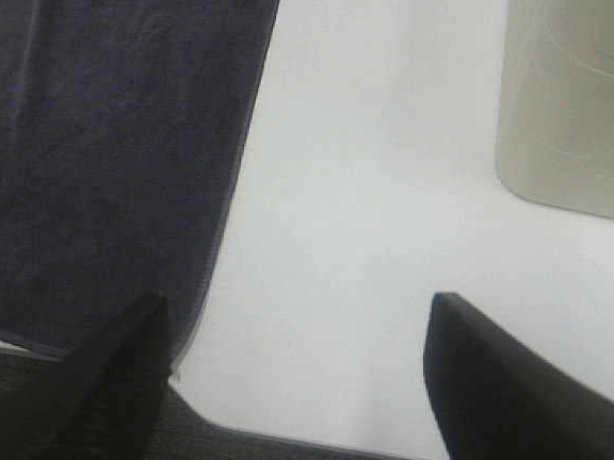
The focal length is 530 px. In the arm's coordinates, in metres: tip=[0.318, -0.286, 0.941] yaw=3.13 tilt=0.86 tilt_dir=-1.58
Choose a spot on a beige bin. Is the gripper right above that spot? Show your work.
Beige bin: at (572, 84)
Where the gripper would land: (288, 426)
Offset right in the picture ≈ 0.157 m
Offset up in the picture ≈ 0.165 m
Picture right, in the arm's axes = (cos(yaw), sin(yaw)) = (cos(3.13), sin(3.13)) = (-1.000, 0.012)
Picture up, in the arm's axes = (-sin(yaw), cos(yaw)) = (-0.012, -1.000)
Move = offset right · picture right + offset up · picture up = 0.157 · (-1.000, 0.012) + 0.165 · (-0.012, -1.000) = (-0.159, -0.163) m
Target = tip + move = (0.318, -0.286) + (-0.159, -0.163) = (0.159, -0.449) m
Distance to move = √((-0.159)² + (-0.163)²) = 0.228 m
Lined up (within 0.02 m)? 0.228 ≥ 0.02, so no
